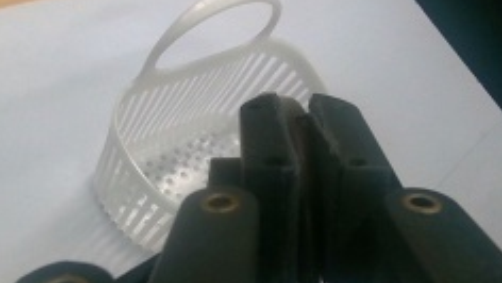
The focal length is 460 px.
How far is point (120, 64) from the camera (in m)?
0.34
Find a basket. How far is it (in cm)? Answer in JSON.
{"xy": [164, 147], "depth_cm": 32.1}
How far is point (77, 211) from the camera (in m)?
0.28
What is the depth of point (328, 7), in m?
0.48
